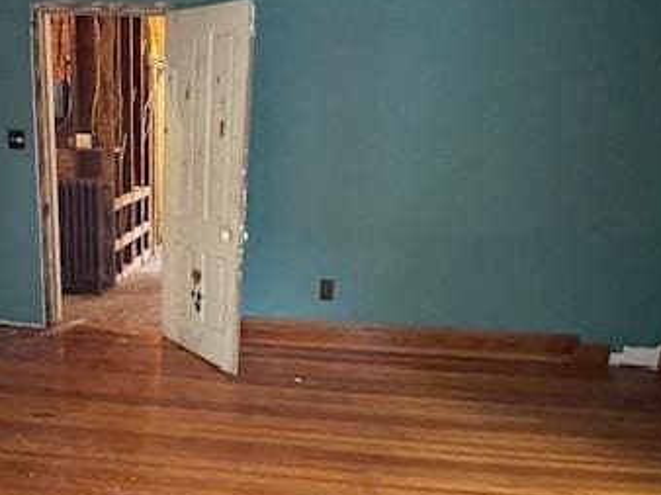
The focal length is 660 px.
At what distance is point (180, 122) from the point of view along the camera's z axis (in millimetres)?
3772

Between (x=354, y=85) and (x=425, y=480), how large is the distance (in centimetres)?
223

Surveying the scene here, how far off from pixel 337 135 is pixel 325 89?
0.90ft

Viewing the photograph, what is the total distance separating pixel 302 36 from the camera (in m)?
3.82

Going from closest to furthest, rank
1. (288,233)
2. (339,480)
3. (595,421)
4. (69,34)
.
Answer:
(339,480) < (595,421) < (288,233) < (69,34)

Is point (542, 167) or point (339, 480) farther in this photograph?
point (542, 167)

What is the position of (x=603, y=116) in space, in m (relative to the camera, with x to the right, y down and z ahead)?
(1.48, -0.72, 3.98)

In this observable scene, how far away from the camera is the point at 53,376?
3302mm

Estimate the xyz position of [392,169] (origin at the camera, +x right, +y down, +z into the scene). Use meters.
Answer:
(0.34, -0.45, 3.99)

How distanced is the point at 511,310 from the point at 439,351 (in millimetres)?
500

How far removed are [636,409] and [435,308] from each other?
1.18 m

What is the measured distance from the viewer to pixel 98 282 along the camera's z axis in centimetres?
497

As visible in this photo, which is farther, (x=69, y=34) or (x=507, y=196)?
(x=69, y=34)

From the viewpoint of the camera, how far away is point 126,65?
575 centimetres

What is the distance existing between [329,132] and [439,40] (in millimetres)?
767

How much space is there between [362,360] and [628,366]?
1613 millimetres

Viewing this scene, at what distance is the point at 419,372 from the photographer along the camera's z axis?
3.84m

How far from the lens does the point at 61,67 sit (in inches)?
204

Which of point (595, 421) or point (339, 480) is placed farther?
point (595, 421)

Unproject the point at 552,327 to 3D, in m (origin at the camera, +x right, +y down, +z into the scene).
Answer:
(1.32, 0.50, 4.24)

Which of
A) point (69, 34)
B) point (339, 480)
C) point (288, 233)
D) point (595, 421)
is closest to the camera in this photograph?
point (339, 480)

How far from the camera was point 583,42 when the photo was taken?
3.91 m

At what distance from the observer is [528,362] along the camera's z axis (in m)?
4.15
